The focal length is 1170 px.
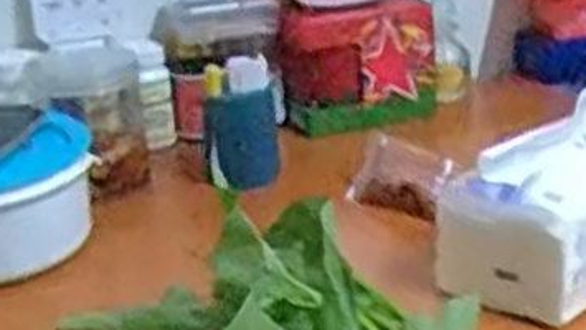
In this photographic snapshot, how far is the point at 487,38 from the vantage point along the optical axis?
1.161 metres

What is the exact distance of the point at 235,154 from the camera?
3.010 feet

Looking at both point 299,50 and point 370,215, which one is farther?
point 299,50

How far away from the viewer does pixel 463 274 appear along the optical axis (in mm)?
694

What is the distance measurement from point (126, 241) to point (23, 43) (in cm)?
21.5

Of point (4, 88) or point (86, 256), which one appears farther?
point (4, 88)

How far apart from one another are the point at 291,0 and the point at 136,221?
25.6cm

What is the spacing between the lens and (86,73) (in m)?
1.010

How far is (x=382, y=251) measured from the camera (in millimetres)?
882

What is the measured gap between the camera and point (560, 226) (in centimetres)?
64.8

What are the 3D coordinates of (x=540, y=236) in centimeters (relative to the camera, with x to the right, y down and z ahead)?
(13.9, 4.0, 65.1)

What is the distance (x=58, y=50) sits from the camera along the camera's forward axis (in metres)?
0.993

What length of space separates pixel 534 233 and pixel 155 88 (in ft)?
1.483

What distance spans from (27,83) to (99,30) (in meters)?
0.079

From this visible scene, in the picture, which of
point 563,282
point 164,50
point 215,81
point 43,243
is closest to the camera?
point 563,282

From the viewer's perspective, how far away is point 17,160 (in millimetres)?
805

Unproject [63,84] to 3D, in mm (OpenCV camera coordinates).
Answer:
(-195, -68, 1003)

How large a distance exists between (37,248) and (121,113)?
19.9 cm

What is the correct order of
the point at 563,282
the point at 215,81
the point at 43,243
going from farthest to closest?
1. the point at 215,81
2. the point at 43,243
3. the point at 563,282

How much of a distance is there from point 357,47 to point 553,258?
418 mm

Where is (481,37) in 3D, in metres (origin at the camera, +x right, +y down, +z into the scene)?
(0.190, -0.129, 1.168)

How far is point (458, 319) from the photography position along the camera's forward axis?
54.1 centimetres

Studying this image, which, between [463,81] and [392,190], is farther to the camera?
[463,81]
